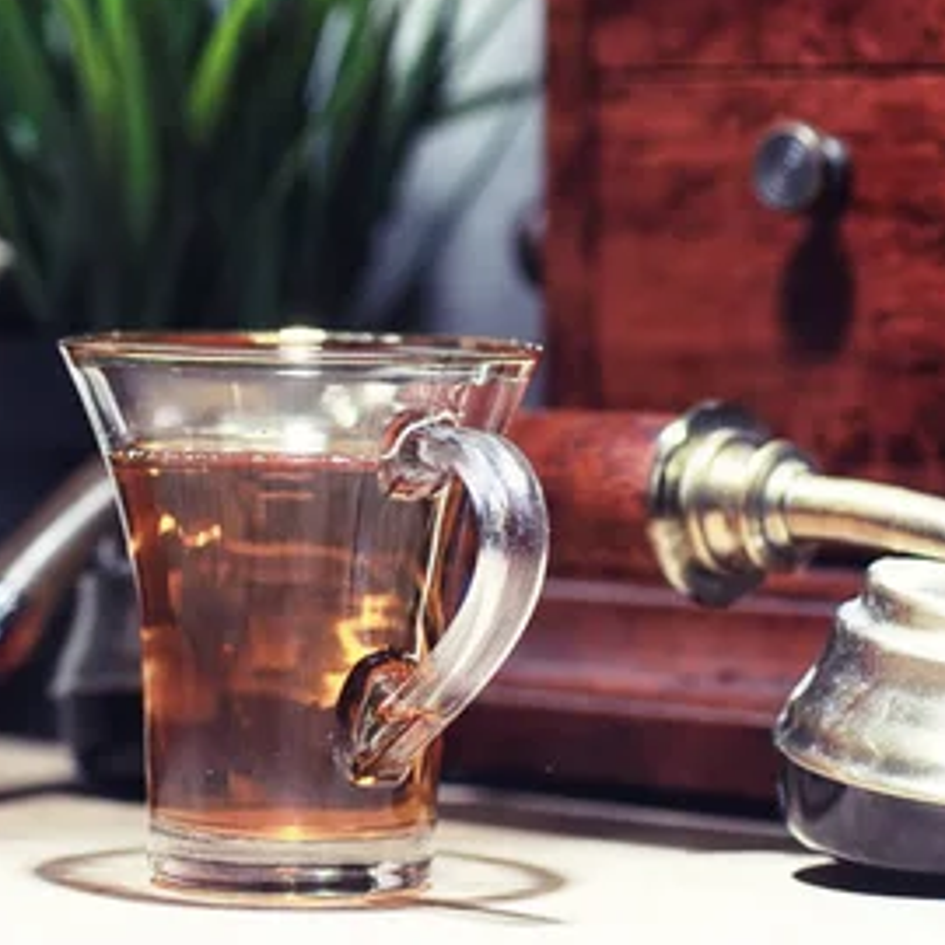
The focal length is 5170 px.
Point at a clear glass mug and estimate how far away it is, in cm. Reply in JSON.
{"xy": [309, 582], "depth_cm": 89.3}
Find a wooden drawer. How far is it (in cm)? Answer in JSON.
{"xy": [866, 285], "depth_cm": 102.7}
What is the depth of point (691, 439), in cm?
99.7
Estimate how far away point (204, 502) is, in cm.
89.9
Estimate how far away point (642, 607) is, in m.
1.036
